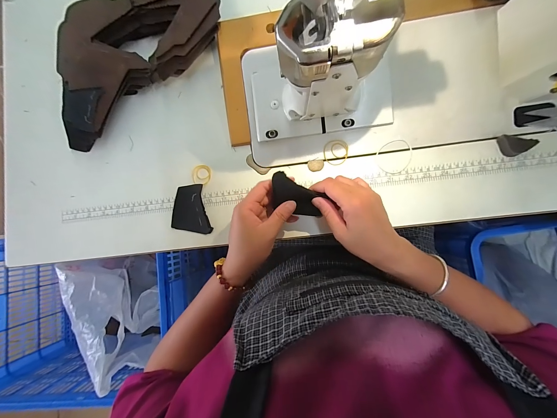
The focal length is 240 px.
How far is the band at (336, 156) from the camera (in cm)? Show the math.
Opposite edges: (335, 140), (335, 165)
Actual size ~ 3.9 cm
Size in pixels = 165 - 140 = 25 px
Depth = focal length * actual size / size in pixels = 240 * 3.9 / 25 = 37.4 cm
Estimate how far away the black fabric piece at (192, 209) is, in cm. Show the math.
Opposite edges: (196, 183), (196, 233)
Actual size ~ 7.8 cm
Size in pixels = 233 - 183 = 50 px
Depth = focal length * actual size / size in pixels = 240 * 7.8 / 50 = 37.4 cm
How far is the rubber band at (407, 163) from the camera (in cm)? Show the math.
Opposite edges: (374, 156), (412, 156)
Actual size ~ 5.6 cm
Size in pixels = 412 - 374 = 38 px
Depth = focal length * actual size / size in pixels = 240 * 5.6 / 38 = 35.4 cm
